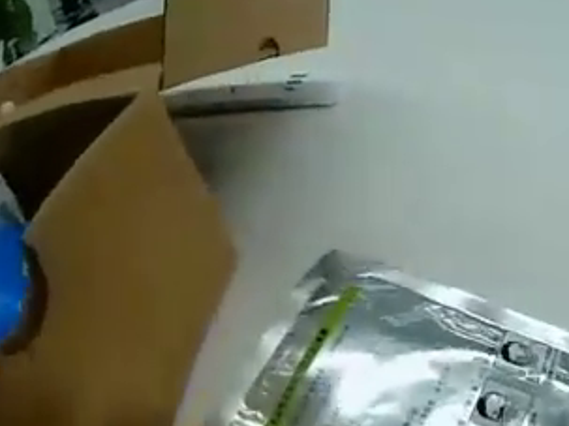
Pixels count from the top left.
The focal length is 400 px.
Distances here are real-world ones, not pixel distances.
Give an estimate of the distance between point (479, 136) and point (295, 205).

about 11.9 centimeters

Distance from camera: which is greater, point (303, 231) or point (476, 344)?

point (303, 231)

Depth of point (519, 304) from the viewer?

about 14.0 centimeters

